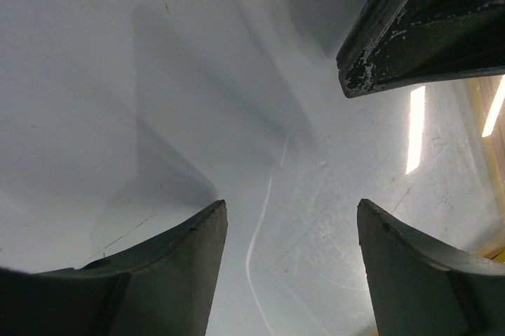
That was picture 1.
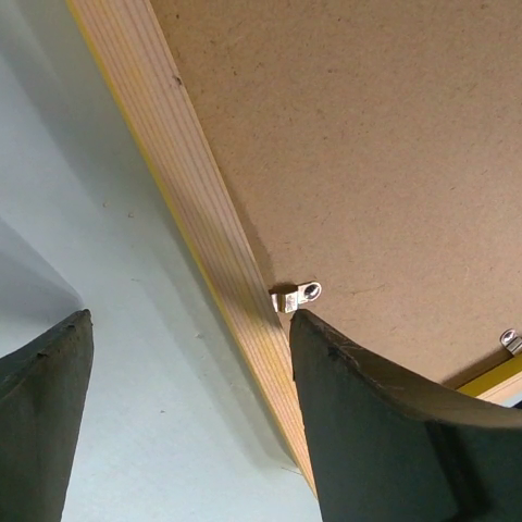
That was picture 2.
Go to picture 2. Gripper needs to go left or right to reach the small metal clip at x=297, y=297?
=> Right, judging by the image.
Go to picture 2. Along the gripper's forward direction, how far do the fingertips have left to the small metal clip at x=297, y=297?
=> 1.2 cm.
